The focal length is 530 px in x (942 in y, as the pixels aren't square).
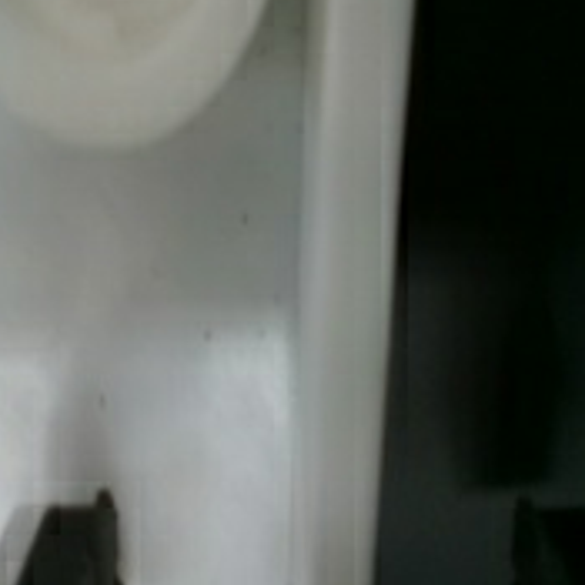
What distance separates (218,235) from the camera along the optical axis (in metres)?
0.09

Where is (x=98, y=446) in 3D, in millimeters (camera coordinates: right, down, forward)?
(-36, 16, 97)

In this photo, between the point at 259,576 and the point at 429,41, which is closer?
the point at 429,41

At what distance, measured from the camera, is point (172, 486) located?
9.9 centimetres

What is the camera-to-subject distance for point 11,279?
0.09m

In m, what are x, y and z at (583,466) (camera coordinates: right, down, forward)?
(0.055, 0.018, 0.103)

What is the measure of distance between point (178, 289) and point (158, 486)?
0.02 m

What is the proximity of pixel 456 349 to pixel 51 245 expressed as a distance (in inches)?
2.79

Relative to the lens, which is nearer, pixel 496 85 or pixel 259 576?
pixel 496 85

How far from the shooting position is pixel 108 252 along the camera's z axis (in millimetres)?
88

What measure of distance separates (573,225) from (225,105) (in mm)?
60

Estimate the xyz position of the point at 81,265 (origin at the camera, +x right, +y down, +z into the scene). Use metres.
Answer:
(-0.036, -0.003, 0.089)

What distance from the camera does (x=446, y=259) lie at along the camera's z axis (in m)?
0.09

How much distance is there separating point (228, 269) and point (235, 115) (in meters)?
0.01

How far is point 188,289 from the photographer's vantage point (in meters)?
0.09

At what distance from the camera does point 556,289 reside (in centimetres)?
9.4

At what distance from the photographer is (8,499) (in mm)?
98

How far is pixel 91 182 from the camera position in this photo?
85mm

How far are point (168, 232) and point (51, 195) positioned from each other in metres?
0.02

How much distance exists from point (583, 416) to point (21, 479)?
104 mm
